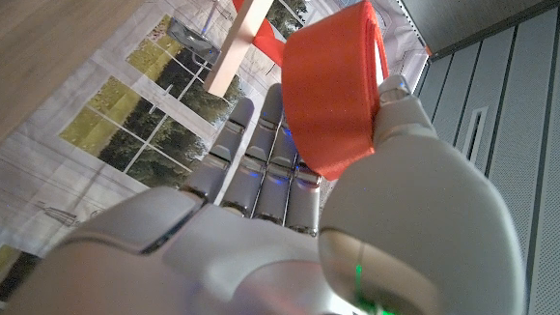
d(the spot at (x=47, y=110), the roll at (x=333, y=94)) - 591mm.
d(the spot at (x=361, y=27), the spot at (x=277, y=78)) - 597mm.
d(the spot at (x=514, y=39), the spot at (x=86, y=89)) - 2421mm.
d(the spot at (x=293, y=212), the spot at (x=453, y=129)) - 1826mm.
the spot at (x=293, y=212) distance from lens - 118mm.
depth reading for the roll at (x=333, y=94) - 95mm.
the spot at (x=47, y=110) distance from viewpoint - 439mm.
